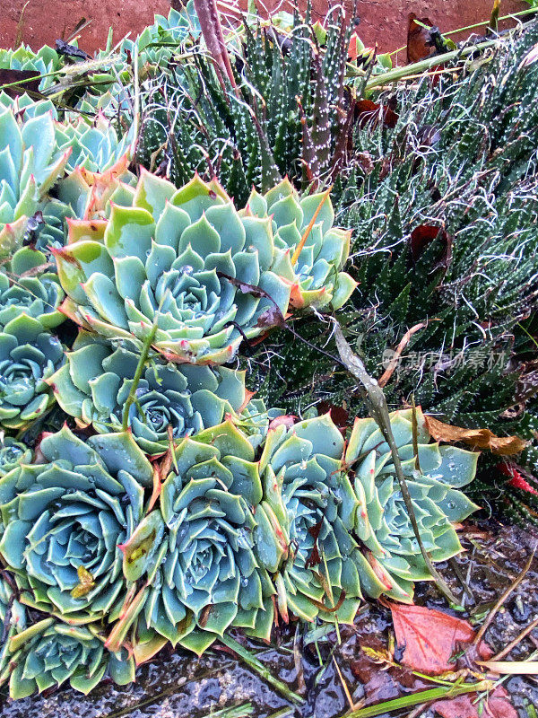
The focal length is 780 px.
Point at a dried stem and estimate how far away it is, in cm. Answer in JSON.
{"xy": [385, 427], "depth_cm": 37.4}
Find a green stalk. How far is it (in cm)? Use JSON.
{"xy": [426, 64], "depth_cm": 58.6}
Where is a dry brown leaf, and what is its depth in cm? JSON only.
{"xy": [474, 437], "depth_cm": 43.6}
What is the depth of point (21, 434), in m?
0.392
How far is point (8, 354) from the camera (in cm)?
38.9
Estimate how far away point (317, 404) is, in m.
0.445
